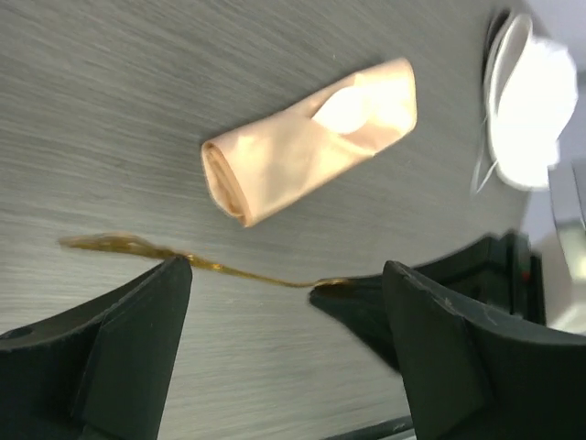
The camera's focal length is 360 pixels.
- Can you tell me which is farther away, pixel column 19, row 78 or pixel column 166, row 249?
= pixel column 166, row 249
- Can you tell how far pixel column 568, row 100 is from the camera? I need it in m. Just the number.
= 0.611
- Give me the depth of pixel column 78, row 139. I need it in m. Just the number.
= 0.246
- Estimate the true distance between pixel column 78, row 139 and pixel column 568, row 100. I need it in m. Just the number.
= 0.735
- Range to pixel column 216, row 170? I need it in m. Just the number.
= 0.298
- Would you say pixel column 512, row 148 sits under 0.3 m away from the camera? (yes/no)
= no
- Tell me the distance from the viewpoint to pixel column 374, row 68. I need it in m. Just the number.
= 0.380
